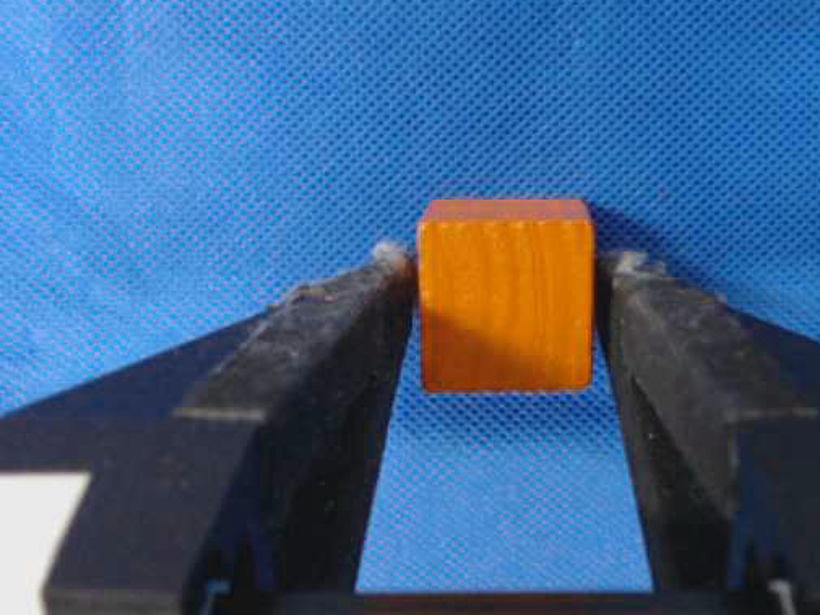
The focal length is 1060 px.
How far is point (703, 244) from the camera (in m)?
0.173
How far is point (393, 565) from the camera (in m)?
0.180
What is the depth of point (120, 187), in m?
0.169
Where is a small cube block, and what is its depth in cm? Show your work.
Position in the image: (505, 296)
Edges: (506, 200), (506, 391)
Size in pixels = 391 - 200 = 191 px
Real size ≈ 3.1 cm
Depth = focal length × real size / size in pixels = 1060 × 3.1 / 191 = 17.2 cm
